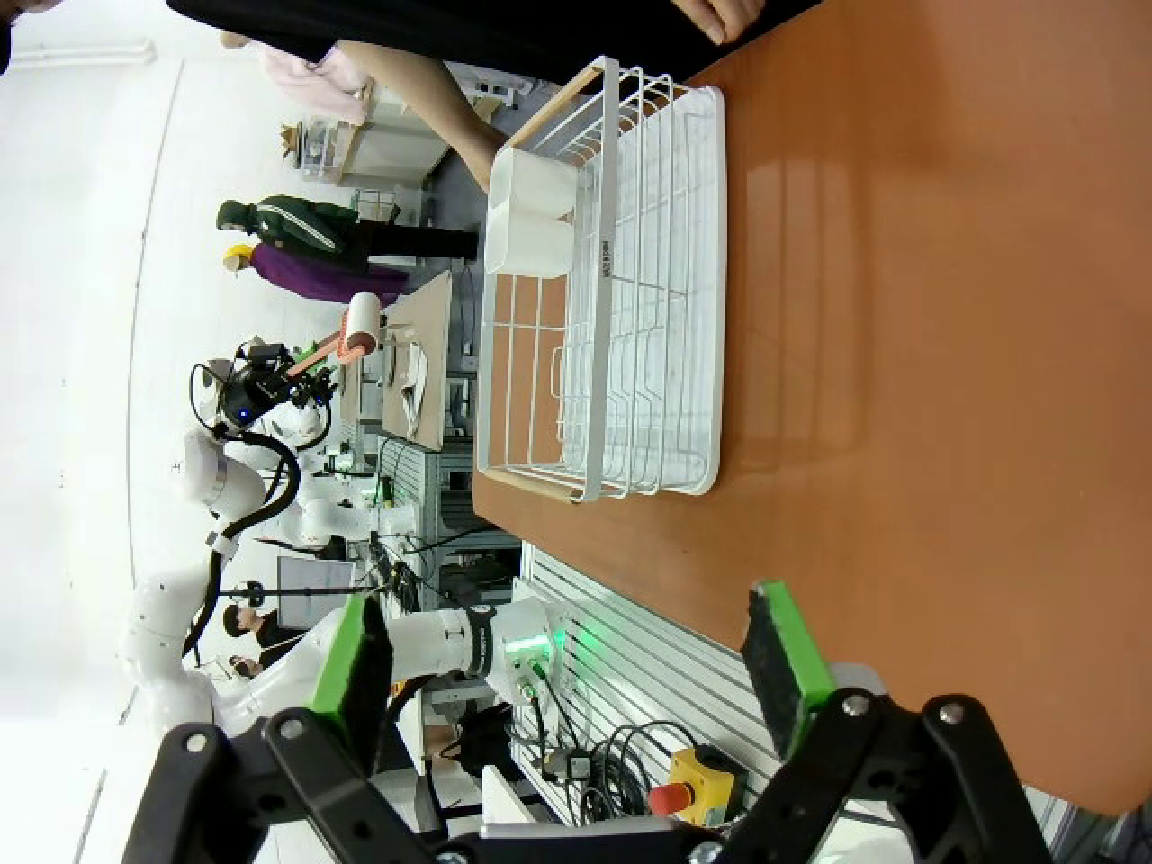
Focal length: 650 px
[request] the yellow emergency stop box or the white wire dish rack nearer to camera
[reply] The white wire dish rack.
